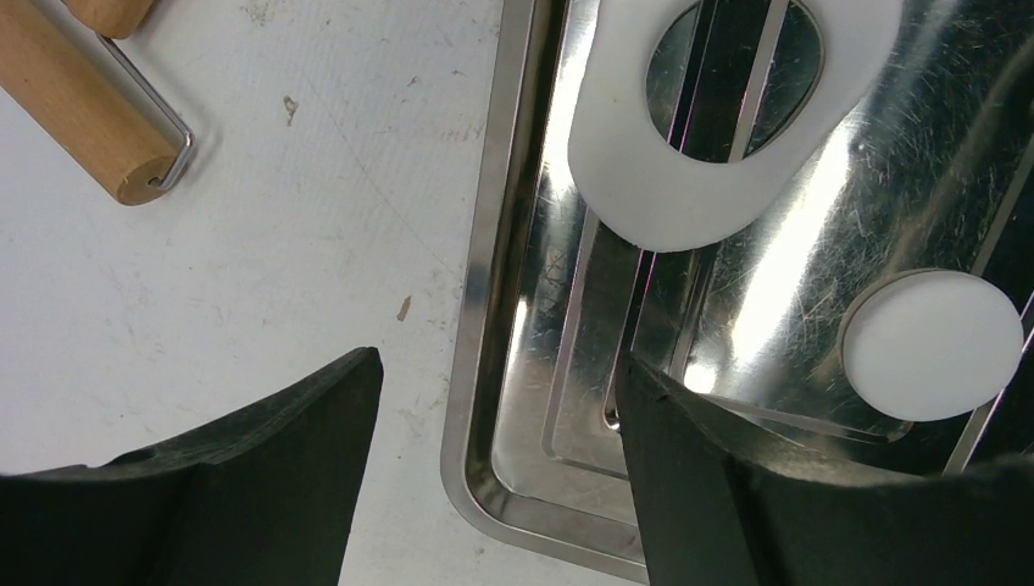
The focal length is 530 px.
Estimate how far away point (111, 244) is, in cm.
24.8
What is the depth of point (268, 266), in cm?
23.4
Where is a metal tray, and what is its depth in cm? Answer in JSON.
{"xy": [906, 198], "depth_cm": 17.4}
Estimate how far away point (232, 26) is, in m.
0.21
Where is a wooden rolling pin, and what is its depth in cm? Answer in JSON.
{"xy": [51, 79], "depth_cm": 19.9}
